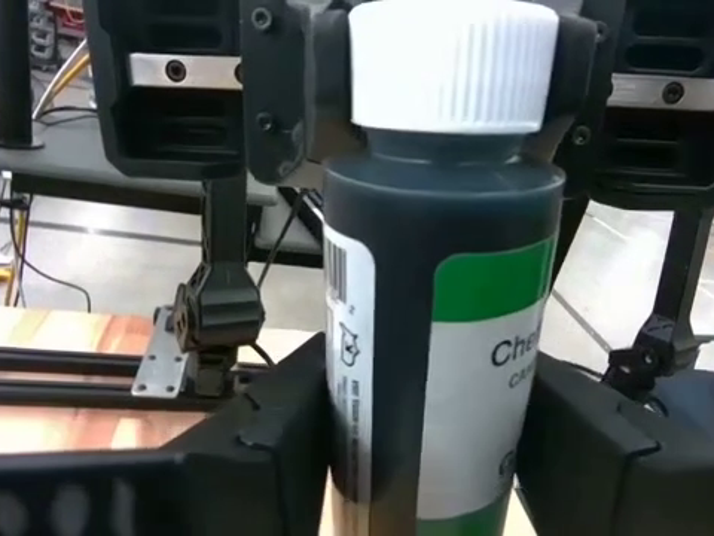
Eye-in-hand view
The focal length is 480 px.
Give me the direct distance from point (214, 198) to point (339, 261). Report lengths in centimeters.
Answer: They're about 45.2 centimeters apart.
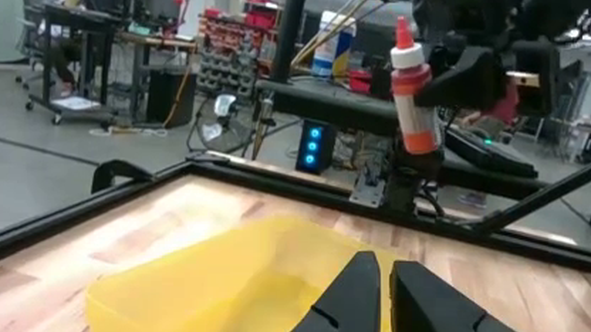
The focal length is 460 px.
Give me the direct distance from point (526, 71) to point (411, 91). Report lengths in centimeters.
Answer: They're about 10.2 centimeters apart.
